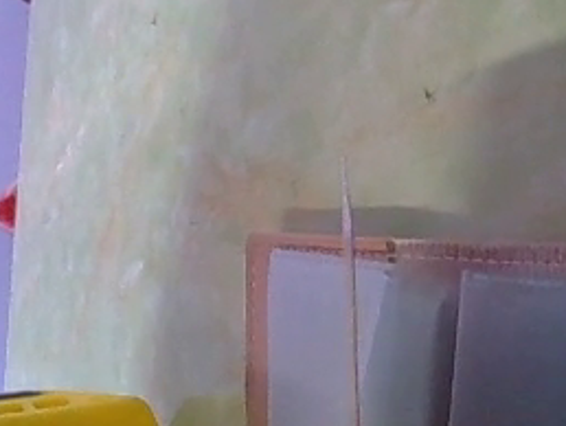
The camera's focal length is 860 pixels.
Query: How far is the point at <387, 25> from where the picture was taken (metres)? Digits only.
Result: 0.16
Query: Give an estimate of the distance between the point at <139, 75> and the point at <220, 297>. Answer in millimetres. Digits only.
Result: 125
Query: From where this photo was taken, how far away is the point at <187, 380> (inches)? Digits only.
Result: 10
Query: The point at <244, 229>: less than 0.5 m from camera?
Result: Yes
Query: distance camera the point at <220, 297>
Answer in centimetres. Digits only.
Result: 23
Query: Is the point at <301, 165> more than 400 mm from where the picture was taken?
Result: No
